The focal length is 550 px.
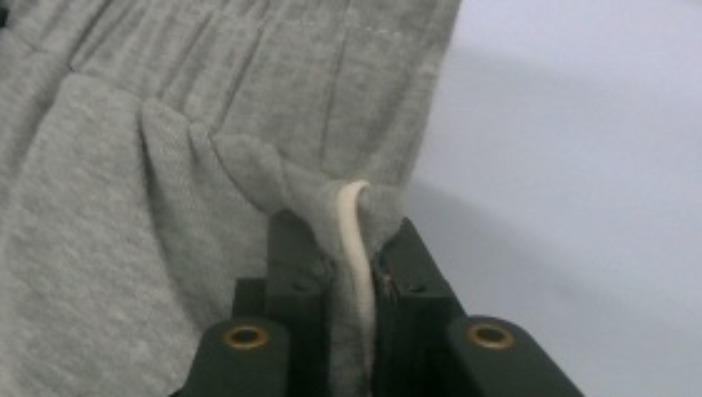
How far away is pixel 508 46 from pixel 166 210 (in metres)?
0.116

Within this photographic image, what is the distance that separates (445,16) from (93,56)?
0.098 meters

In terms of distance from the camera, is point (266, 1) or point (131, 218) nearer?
point (131, 218)

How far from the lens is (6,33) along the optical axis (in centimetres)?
13.2

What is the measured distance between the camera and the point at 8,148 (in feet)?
0.400

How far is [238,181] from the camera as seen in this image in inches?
4.93

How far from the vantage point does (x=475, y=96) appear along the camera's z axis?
0.165 metres

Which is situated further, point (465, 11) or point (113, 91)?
point (465, 11)

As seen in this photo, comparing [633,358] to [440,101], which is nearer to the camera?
[633,358]

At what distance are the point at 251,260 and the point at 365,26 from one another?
0.057 meters

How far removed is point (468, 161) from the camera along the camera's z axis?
15.4cm

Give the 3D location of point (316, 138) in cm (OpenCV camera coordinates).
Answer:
(-0.8, -1.3, 11.9)

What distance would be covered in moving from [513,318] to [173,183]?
86mm

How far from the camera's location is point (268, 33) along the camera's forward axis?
0.463 ft

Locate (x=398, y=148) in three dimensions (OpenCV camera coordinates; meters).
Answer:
(0.009, -0.010, 0.115)

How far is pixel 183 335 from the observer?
9.6 cm

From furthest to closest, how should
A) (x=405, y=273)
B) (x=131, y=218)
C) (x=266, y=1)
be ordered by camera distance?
1. (x=266, y=1)
2. (x=131, y=218)
3. (x=405, y=273)

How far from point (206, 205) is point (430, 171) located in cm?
6.3

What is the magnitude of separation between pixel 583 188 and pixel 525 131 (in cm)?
2.2

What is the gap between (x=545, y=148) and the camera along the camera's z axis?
0.512 ft

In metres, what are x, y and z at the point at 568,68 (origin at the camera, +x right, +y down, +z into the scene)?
(0.063, -0.038, 0.170)

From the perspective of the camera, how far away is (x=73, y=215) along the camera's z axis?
0.113 m

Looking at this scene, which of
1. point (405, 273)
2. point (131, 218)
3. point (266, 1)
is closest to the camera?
point (405, 273)
